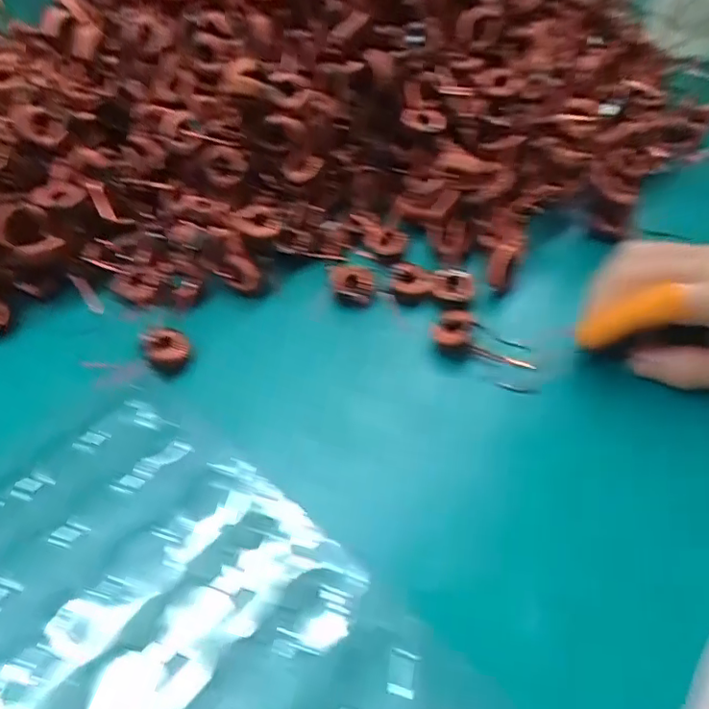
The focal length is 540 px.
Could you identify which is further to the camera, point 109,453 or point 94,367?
point 94,367

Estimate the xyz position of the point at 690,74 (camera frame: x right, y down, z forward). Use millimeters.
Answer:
(296, -247, 474)

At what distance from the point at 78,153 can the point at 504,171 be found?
0.880 ft

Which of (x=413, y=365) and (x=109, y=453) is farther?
(x=413, y=365)

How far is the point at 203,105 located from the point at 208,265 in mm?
110

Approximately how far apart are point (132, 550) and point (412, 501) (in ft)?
0.442

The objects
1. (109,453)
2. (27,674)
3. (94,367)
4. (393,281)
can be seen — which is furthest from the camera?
(393,281)

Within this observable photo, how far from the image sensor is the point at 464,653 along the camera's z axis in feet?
0.715

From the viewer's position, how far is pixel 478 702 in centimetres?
20.6

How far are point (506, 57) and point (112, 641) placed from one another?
1.399ft

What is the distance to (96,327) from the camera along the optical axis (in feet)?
1.038

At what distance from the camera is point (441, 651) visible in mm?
217

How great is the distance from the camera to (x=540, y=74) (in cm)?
33.9

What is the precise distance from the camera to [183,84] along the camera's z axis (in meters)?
0.351

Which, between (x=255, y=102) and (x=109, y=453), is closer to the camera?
(x=109, y=453)

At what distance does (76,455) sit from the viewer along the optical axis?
0.877 ft

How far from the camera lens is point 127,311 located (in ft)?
1.050

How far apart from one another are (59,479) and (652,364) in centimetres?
31.2

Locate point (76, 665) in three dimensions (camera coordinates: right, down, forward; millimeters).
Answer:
(-109, 122, 211)

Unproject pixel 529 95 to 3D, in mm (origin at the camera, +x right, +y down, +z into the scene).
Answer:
(117, -173, 358)

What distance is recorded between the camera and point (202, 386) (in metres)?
0.302

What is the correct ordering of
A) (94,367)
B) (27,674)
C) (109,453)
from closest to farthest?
(27,674), (109,453), (94,367)

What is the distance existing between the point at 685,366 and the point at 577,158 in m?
0.154
